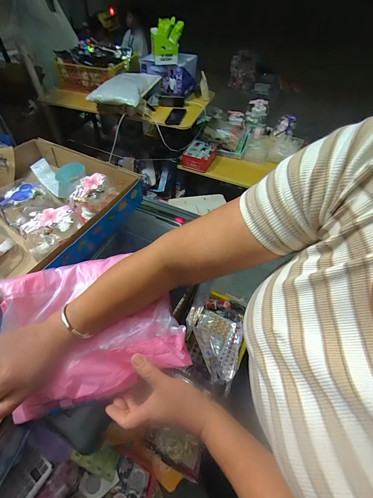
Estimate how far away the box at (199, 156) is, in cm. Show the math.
Opposite edges: (184, 151), (214, 160)
Real size ~ 18.5 cm
Size in pixels = sqrt((214 - 184)**2 + (160 - 151)**2) = 31 px
Focal length ~ 240 px
Depth = focal length * real size / size in pixels = 240 * 18.5 / 31 = 143.2 cm
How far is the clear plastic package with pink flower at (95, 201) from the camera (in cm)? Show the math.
Opposite edges: (72, 210), (109, 180)
Real size ~ 12.0 cm
Size in pixels = sqrt((109 - 72)**2 + (210 - 180)**2) = 48 px
Depth = focal length * real size / size in pixels = 240 * 12.0 / 48 = 60.0 cm
